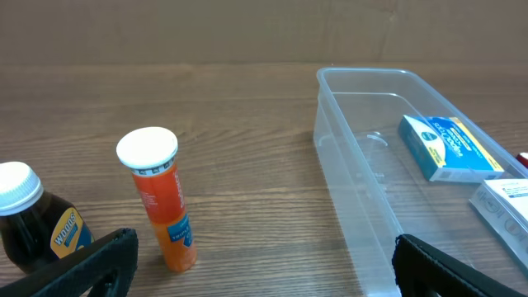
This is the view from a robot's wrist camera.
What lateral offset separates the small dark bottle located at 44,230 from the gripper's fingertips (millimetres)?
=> Left 148mm
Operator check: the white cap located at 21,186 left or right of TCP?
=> Left
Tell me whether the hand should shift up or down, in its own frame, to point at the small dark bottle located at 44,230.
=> Down
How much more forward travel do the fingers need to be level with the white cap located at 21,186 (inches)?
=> Around 2.5in
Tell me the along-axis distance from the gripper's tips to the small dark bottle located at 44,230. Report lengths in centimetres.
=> Around 6.6cm
